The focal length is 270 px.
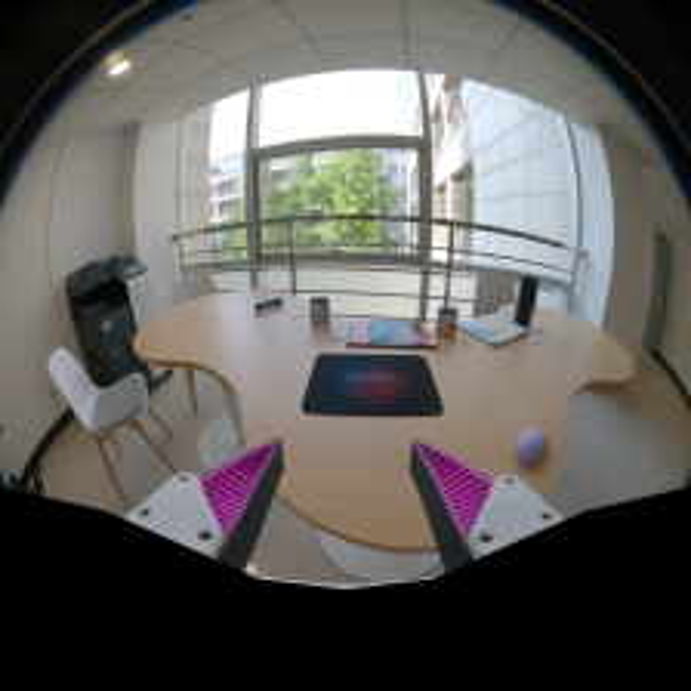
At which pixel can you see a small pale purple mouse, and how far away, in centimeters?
(532, 445), 36.7 centimeters

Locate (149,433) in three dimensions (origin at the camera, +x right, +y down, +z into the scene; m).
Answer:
(-1.298, 0.587, 1.351)

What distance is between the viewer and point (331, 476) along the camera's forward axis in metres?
0.390

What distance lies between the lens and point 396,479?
1.251ft

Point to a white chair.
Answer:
(103, 402)

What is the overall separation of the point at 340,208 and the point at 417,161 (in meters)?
0.768

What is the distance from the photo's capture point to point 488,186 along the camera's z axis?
3.569 m

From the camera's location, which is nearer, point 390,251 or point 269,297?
point 269,297

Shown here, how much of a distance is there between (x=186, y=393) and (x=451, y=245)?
92.16 inches

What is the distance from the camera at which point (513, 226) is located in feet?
9.833

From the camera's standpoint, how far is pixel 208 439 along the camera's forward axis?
1.381 m

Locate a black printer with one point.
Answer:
(106,303)

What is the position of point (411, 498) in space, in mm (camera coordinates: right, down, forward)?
(98, 229, 347)

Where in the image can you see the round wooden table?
(279, 433)

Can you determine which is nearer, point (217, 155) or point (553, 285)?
point (553, 285)

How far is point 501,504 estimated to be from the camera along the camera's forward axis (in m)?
0.076

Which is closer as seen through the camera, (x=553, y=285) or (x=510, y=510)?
(x=510, y=510)

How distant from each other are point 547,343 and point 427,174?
5.458ft

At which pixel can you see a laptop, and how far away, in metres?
(495,319), 0.975 metres

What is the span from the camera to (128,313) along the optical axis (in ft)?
4.658

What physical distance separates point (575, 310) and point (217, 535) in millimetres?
2831

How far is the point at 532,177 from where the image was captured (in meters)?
2.221
